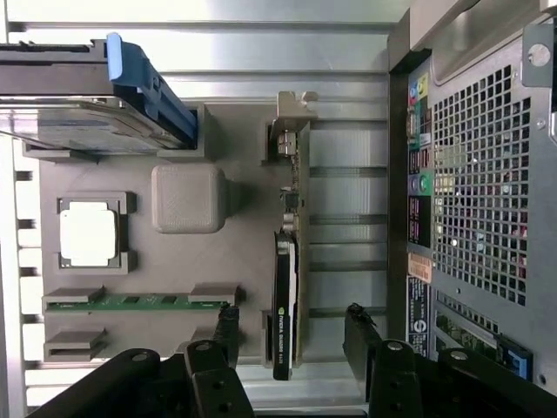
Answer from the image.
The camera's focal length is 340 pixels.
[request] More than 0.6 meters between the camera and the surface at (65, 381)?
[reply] nope
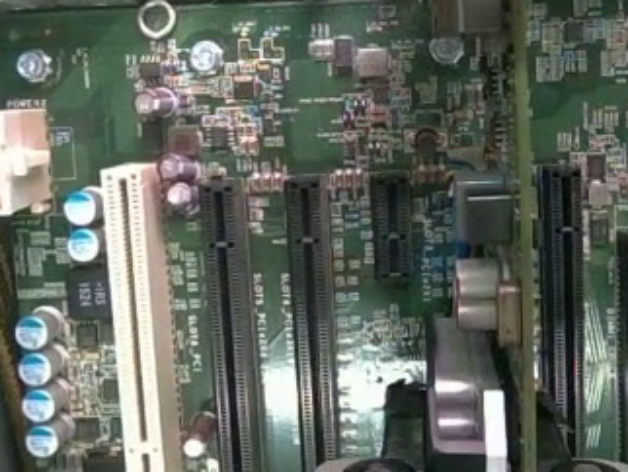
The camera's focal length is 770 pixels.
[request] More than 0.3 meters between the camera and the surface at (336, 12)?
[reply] nope
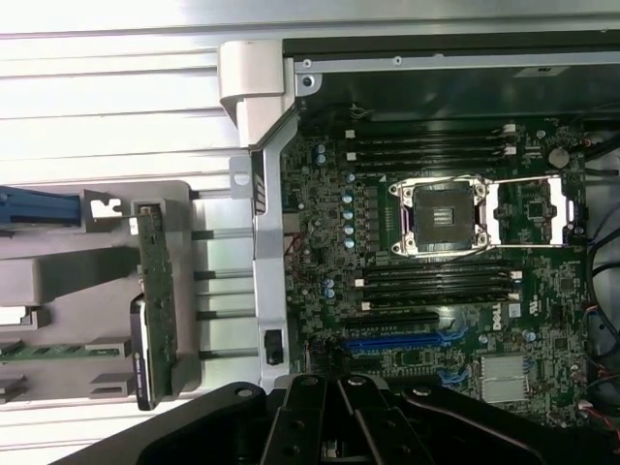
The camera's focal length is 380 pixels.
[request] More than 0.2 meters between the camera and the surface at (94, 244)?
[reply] yep
